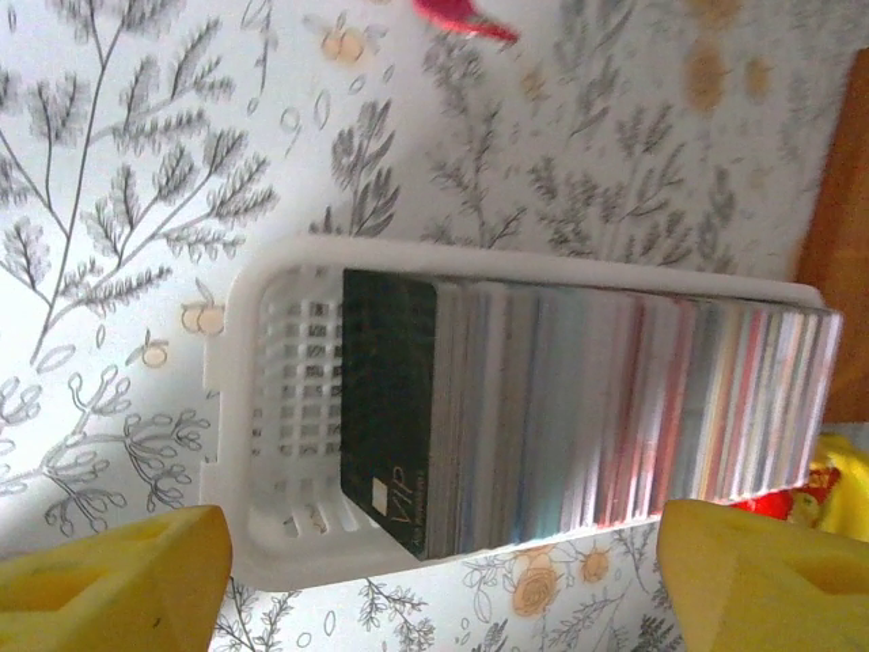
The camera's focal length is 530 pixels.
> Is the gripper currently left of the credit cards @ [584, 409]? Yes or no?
yes
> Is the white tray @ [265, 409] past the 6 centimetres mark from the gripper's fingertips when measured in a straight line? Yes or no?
yes
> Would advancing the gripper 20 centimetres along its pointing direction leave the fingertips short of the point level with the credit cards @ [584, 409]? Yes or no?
no
